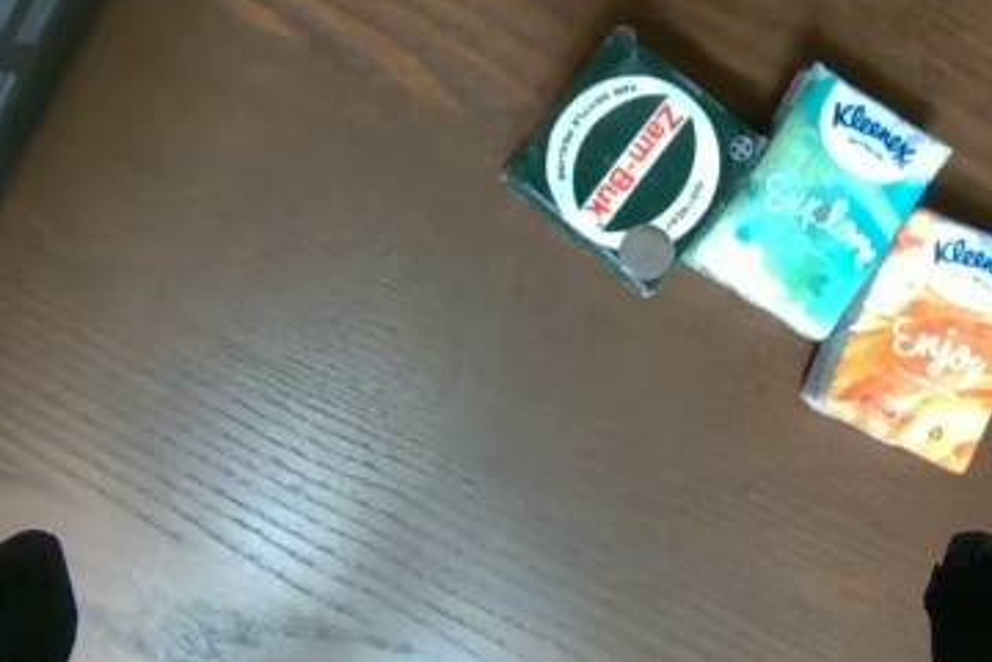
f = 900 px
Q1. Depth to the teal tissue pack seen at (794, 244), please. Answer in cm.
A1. Around 28.0cm

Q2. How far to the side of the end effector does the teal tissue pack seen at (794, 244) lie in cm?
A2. 9.5cm right

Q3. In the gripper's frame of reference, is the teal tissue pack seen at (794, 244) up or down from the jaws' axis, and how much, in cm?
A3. 4.4cm down

